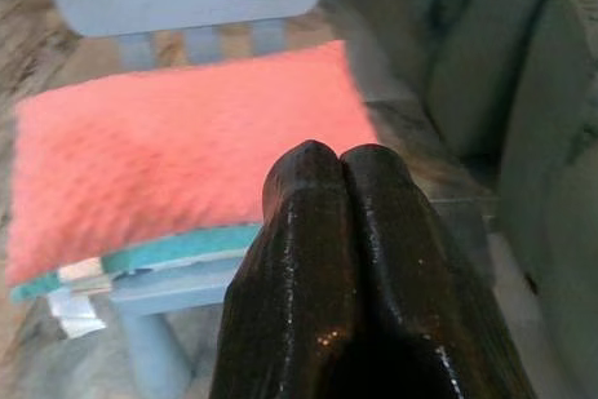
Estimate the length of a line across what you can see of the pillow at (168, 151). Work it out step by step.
Real span: about 41.0 cm
Opposite edges: (11, 193), (361, 101)
Span in the image = sqrt((361 - 11)^2 + (193 - 101)^2) = 362 px
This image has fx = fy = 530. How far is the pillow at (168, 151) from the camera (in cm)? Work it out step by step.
Depth = focal length * real span / span in the image = 530 * 41.0 / 362 = 60.0 cm
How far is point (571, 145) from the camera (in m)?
0.66
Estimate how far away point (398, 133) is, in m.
1.20
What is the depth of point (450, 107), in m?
1.03
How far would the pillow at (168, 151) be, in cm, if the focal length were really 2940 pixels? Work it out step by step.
Depth = focal length * real span / span in the image = 2940 * 41.0 / 362 = 333.0 cm
